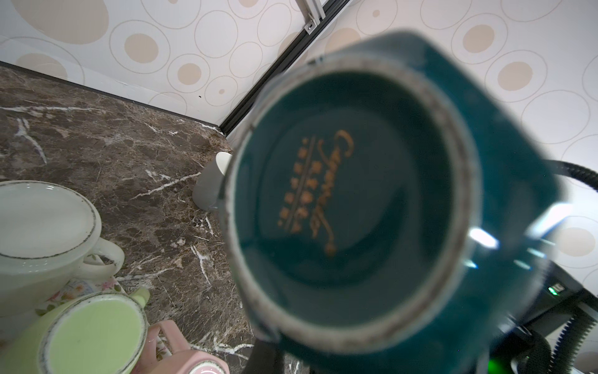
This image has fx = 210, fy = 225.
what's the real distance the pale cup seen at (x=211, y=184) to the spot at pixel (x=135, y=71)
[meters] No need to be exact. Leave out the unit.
0.30
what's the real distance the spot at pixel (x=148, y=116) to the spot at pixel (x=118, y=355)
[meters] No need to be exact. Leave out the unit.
0.45
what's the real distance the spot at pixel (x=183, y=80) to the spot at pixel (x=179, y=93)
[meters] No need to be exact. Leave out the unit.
0.04
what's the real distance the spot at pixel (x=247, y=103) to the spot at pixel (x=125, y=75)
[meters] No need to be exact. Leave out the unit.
0.33
